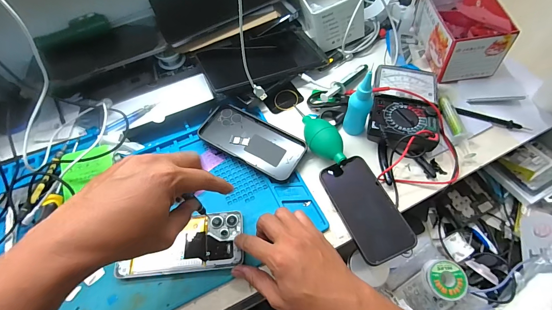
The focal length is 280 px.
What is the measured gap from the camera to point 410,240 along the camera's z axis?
1.215 feet

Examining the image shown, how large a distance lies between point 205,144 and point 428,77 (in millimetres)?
400

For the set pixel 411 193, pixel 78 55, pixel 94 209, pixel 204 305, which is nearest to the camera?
pixel 94 209

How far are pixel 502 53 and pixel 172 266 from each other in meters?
0.604

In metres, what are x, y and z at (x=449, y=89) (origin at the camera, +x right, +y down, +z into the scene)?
(0.319, -0.121, 0.518)

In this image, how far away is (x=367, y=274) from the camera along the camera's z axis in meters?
0.406

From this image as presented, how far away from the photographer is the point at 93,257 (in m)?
0.224

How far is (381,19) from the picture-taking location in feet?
1.978

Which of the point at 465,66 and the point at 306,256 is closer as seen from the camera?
the point at 306,256

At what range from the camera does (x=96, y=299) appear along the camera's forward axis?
367 mm

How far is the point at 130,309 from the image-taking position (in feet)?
1.177

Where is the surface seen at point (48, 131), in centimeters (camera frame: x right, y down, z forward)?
(-40.1, -4.1, 50.2)

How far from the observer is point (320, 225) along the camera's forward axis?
398 millimetres

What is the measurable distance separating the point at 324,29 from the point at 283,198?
32.5 centimetres

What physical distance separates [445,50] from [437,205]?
0.872ft

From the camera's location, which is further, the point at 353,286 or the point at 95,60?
the point at 95,60

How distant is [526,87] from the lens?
0.514m

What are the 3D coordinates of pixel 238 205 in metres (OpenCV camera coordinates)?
(-0.055, 0.075, 0.421)

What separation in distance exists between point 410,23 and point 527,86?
239 mm

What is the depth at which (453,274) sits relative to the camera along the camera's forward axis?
0.415 meters

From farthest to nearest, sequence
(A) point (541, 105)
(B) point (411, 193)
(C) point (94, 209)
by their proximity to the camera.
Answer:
(A) point (541, 105) → (B) point (411, 193) → (C) point (94, 209)

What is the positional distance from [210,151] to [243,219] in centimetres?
13.2

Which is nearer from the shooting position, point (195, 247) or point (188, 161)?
point (188, 161)
